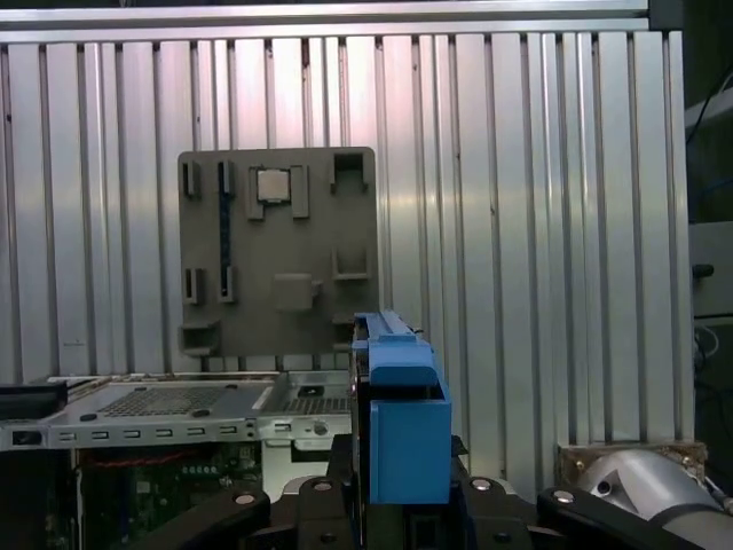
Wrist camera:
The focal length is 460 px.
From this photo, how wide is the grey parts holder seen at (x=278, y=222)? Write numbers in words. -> twenty-one centimetres
